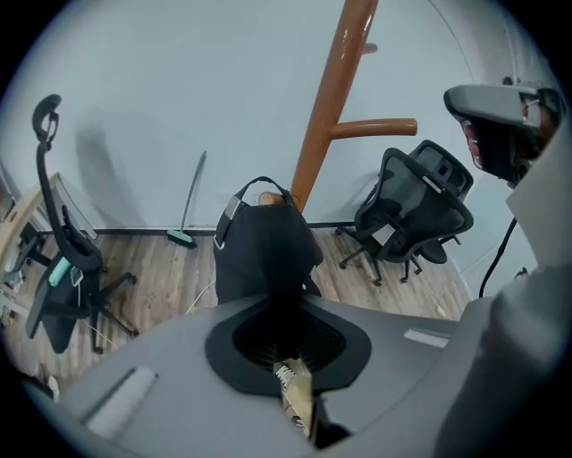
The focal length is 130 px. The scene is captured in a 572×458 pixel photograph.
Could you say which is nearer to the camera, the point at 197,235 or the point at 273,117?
the point at 273,117

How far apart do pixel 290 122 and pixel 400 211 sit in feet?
2.477

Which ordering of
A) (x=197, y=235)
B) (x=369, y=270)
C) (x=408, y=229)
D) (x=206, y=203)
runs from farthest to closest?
(x=369, y=270) > (x=197, y=235) > (x=206, y=203) > (x=408, y=229)

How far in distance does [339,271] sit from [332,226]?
1.490 feet

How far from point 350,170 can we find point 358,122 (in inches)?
34.93

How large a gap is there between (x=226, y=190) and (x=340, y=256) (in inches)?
42.44

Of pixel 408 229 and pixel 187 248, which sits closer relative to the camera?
pixel 408 229

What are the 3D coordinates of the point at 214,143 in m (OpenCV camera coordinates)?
(-0.359, -0.421, 0.567)

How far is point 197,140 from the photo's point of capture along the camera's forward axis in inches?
20.78

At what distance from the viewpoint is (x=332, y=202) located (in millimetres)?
1079

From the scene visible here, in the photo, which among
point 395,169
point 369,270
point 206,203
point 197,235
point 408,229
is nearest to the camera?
point 395,169

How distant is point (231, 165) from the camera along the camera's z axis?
68.2cm

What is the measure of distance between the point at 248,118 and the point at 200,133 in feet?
0.791

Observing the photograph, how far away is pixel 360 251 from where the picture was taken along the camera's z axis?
3.679 ft

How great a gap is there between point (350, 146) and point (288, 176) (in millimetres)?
446

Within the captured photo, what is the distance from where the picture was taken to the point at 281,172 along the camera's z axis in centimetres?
78.5

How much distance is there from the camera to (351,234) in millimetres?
1226

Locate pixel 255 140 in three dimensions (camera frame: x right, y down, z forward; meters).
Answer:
(-0.161, -0.445, 0.615)

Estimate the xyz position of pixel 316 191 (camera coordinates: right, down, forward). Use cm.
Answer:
(22.2, -26.1, 95.9)

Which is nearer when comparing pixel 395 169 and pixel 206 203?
pixel 395 169

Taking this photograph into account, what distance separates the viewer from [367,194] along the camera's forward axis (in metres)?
1.090

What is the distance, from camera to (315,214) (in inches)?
44.76

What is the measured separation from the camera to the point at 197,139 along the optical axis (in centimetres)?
52.2
